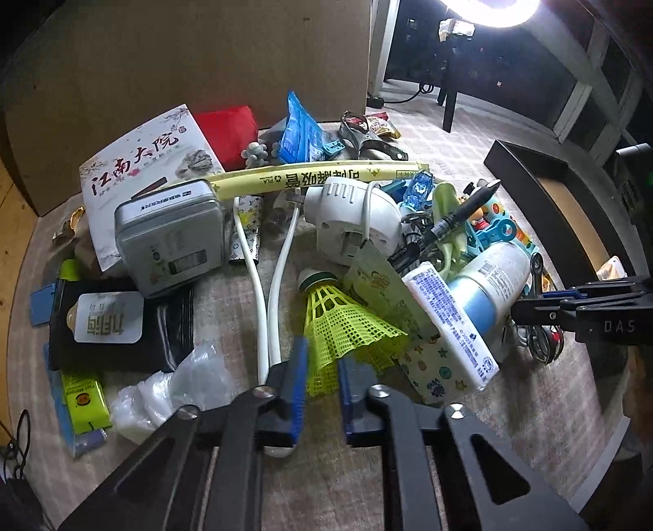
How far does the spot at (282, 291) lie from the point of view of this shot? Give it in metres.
0.169 m
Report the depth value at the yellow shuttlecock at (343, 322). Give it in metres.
0.120 m
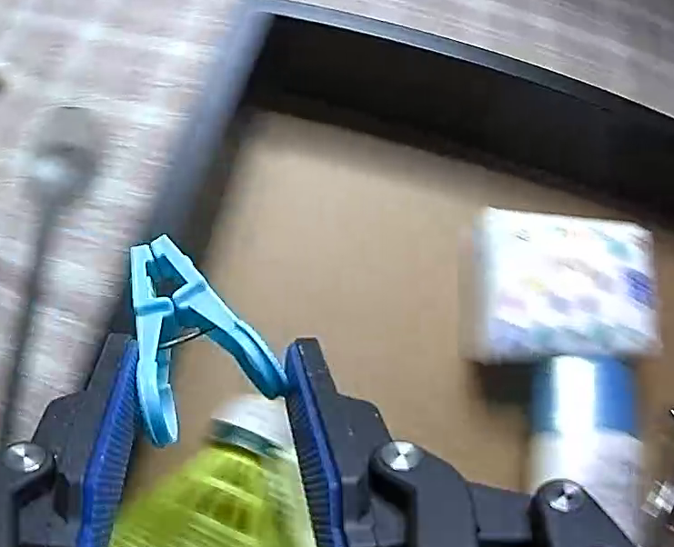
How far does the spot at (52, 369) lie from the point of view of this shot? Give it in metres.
0.202 m
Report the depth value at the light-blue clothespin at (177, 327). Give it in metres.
0.124 m
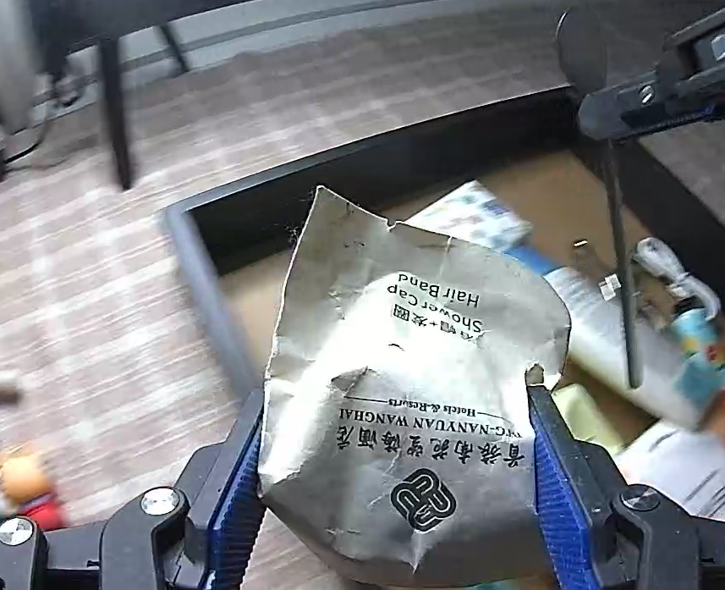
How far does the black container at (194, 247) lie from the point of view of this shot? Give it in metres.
0.247 m
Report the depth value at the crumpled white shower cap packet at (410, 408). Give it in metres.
0.100 m
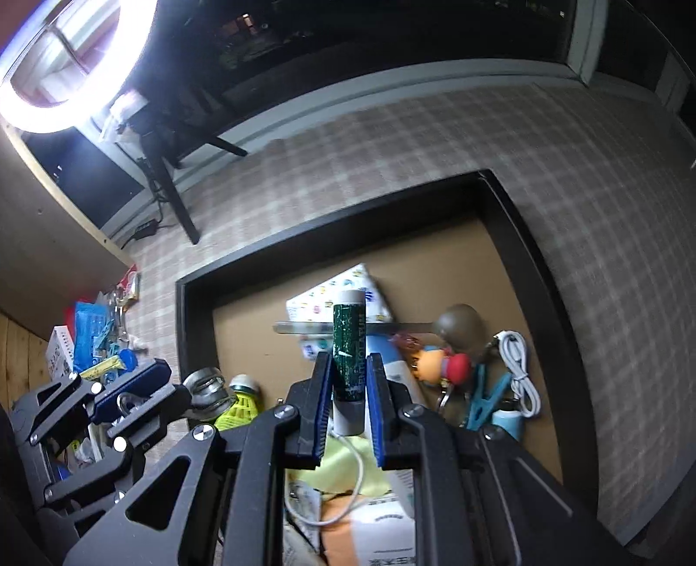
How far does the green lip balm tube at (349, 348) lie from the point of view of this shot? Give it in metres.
0.119 m
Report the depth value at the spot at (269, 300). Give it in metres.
0.257 m
